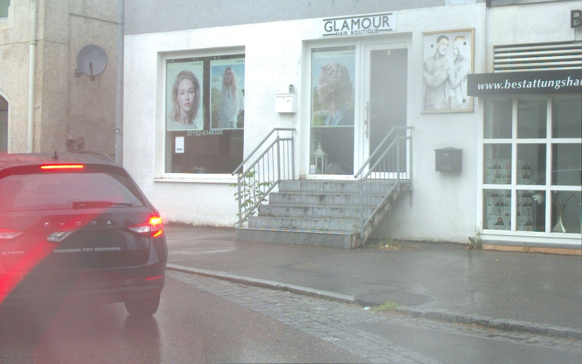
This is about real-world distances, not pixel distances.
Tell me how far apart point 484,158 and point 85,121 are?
10.2m

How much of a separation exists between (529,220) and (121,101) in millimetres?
11353

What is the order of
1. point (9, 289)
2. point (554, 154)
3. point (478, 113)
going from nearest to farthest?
point (9, 289) < point (554, 154) < point (478, 113)

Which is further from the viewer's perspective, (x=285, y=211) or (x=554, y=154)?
(x=285, y=211)

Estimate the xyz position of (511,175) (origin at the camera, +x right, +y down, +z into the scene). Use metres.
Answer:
(3.31, -0.04, 15.46)

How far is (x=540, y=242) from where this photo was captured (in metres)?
14.9

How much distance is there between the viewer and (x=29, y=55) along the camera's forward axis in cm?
2219

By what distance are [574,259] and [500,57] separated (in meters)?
3.33

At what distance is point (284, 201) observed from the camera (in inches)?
666

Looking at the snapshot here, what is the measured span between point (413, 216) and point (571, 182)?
251 cm

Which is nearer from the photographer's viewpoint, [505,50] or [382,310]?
[382,310]

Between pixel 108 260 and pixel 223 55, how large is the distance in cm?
1106

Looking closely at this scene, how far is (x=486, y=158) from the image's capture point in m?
15.5

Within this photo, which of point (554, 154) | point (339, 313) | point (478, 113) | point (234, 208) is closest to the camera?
point (339, 313)

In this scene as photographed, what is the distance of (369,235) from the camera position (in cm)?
1515

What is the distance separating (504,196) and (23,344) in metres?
9.09

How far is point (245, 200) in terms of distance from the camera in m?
16.8

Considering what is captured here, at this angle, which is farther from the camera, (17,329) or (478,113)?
(478,113)

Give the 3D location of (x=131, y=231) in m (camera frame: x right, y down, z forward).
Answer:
(-1.28, 0.43, 8.39)

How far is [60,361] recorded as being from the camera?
8005mm

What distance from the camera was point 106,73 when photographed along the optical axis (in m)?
22.2

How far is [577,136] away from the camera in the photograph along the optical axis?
15.4 metres

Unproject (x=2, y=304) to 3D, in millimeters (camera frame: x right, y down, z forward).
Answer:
(-2218, 969, 8038)
